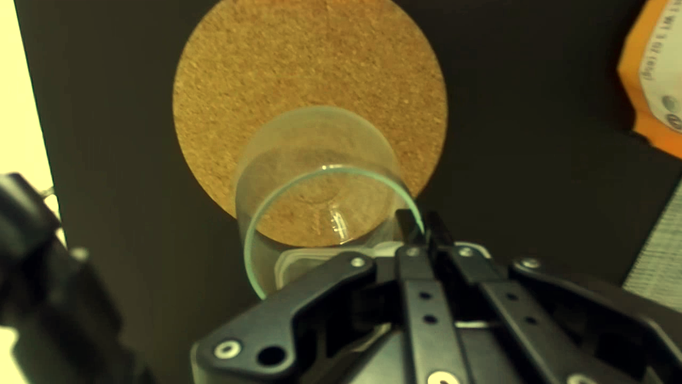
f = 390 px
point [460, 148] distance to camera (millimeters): 274
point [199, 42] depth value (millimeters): 247
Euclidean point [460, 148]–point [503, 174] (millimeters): 38
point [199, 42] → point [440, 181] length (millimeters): 187
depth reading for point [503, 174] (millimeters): 280
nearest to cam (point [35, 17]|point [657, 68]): point [657, 68]
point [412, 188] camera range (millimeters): 277
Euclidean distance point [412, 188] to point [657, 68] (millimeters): 155
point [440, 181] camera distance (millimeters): 285
